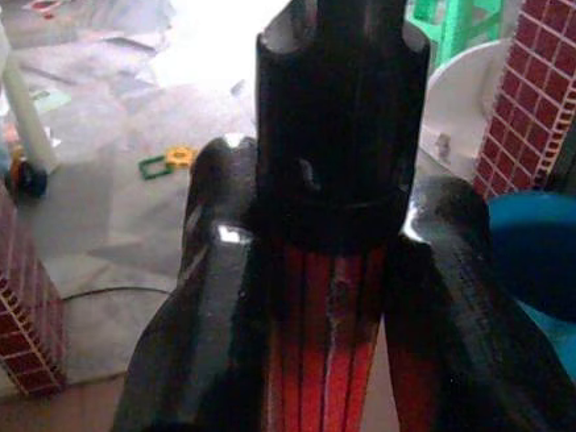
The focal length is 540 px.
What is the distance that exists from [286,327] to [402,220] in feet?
0.094

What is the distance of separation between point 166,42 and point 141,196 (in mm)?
746

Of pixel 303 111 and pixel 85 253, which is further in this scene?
pixel 85 253

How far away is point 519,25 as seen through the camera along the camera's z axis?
890 millimetres

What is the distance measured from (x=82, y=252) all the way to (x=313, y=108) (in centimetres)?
112.3

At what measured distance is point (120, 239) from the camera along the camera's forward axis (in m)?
1.130

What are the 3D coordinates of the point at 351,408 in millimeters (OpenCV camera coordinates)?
(13, 38, 109)

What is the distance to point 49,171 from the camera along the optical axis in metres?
1.264

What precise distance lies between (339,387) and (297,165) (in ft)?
0.168

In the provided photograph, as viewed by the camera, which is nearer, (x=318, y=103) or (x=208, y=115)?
(x=318, y=103)

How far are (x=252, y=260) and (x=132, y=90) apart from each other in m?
1.574

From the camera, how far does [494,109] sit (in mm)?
996

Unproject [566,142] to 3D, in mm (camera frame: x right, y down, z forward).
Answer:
(461, -122, 887)

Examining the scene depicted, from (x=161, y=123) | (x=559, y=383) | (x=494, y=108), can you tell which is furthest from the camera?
(x=161, y=123)

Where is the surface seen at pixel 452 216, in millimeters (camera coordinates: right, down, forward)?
(26, 0, 85)

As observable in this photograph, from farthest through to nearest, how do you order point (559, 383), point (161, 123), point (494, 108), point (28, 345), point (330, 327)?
point (161, 123), point (494, 108), point (28, 345), point (330, 327), point (559, 383)

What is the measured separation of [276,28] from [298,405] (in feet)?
0.240

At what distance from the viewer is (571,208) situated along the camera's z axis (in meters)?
0.841

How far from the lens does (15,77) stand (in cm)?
111.7

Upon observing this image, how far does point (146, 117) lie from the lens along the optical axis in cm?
144.2

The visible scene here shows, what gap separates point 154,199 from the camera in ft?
3.990

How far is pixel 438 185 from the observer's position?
0.308ft
